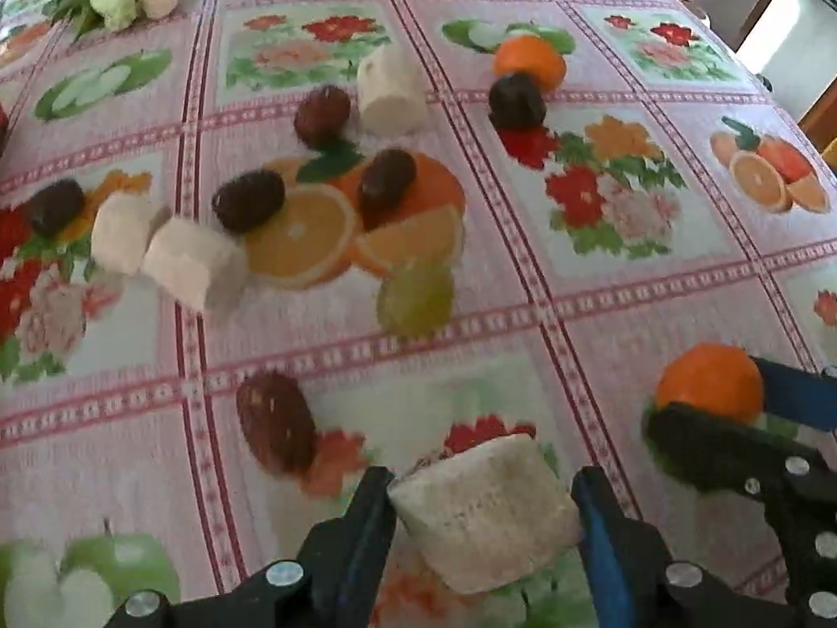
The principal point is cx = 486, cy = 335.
1. Where would the green grape be in the camera's coordinate system (x right, y down, z forward)? Give x, y, z in cm.
(-2.0, -1.6, 14.5)
2. Report the vector from the camera to the pale cream fruit chunk as three numbers in cm, with axes x right, y down, z forward.
(0.1, 3.5, 9.4)
